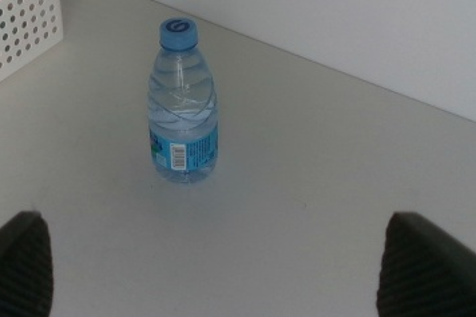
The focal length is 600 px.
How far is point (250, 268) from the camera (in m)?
0.506
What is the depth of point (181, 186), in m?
0.582
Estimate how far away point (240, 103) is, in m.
0.677
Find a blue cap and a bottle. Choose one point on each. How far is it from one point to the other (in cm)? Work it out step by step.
Blue cap: pixel (179, 35), depth ~ 48.3 cm
Bottle: pixel (182, 95), depth ~ 50.2 cm
Difference in the image plane ~ 4.8 cm
Depth difference = 50.2 - 48.3 = 1.9 cm
Total distance = sqrt(difference in the image plane**2 + depth difference**2) = sqrt(4.8**2 + 1.9**2) = 5.2 cm
